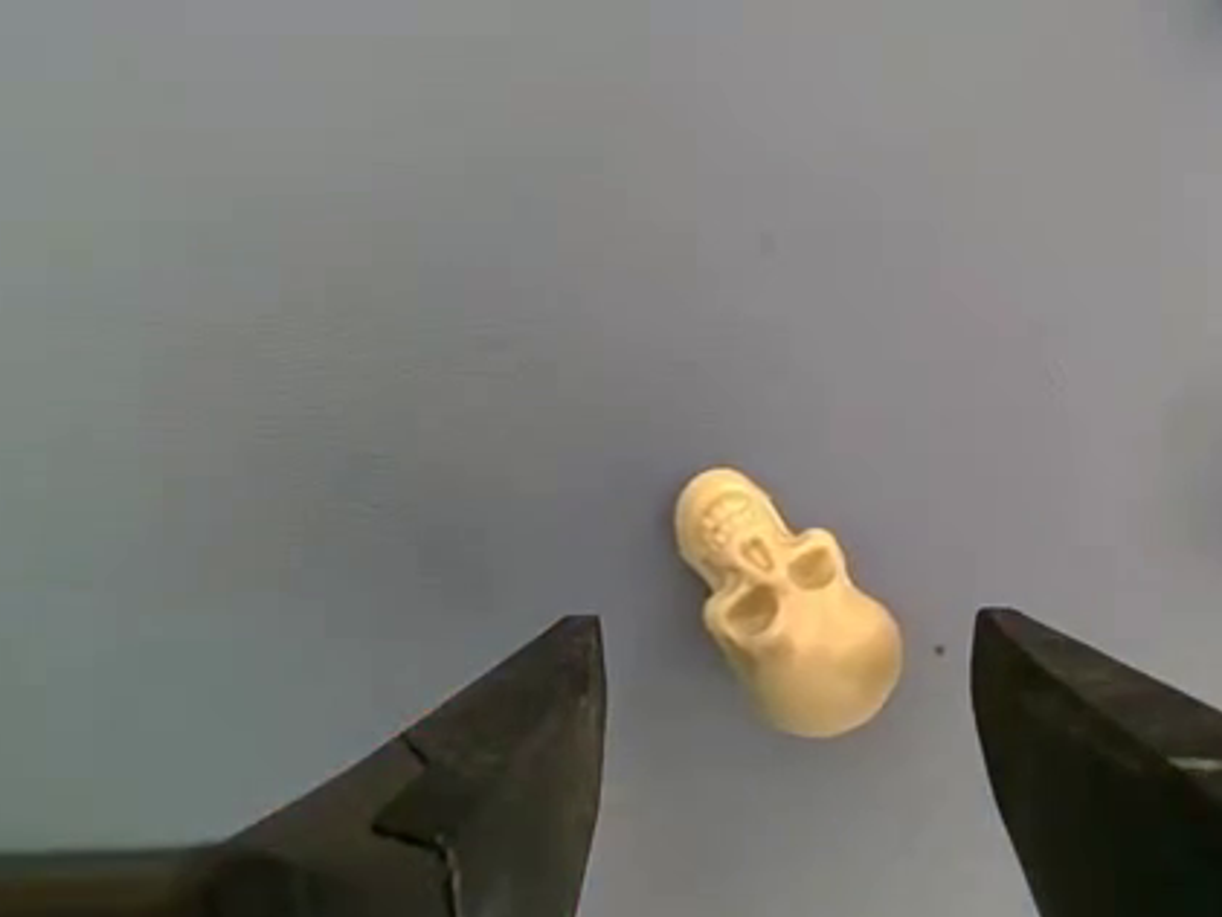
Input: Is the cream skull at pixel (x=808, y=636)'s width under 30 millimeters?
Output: Yes.
